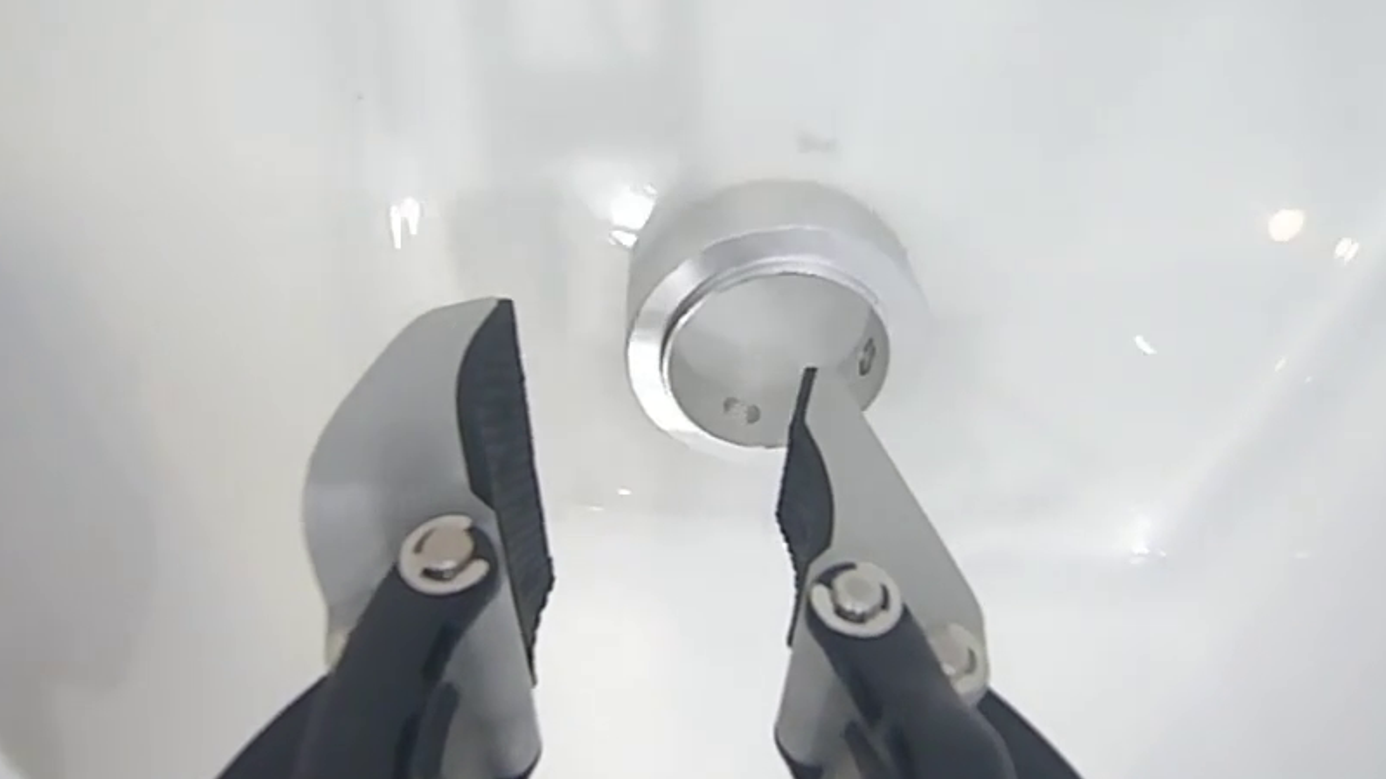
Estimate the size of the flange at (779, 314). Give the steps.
Real span ≈ 4.7 cm
Edges: (630, 314), (918, 314)
Span in pixels = 918 - 630 = 288 px
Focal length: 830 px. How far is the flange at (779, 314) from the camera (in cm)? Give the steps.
Distance = focal length × real span / span in pixels = 830 × 4.7 / 288 = 13.5 cm
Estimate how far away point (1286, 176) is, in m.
0.124
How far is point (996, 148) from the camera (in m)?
0.123
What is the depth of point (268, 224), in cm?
13.3
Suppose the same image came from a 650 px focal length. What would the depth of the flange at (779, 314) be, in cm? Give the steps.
Distance = focal length × real span / span in pixels = 650 × 4.7 / 288 = 10.6 cm
